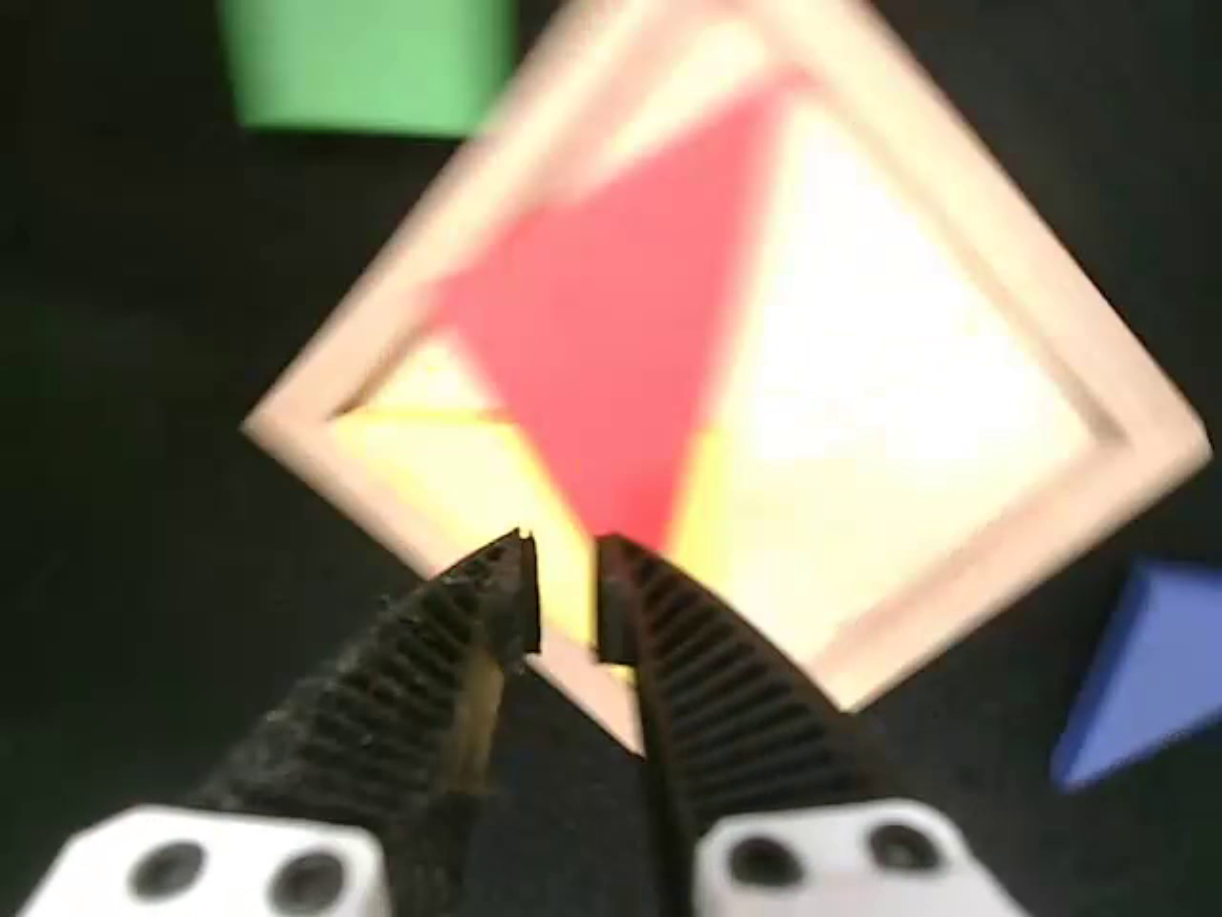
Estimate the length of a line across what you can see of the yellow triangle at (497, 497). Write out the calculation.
Real size ~ 2.4 cm
Edges: (448, 544), (535, 461)
Apparent size = sqrt((535 - 448)**2 + (544 - 461)**2) = 120 px
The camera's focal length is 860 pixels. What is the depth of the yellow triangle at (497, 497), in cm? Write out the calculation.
Distance = focal length * real size / apparent size = 860 * 2.4 / 120 = 17.2 cm
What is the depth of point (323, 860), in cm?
7.4
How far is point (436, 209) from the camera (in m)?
0.14
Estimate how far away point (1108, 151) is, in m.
0.15
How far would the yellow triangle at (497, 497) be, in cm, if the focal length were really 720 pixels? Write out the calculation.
Distance = focal length * real size / apparent size = 720 * 2.4 / 120 = 14.4 cm
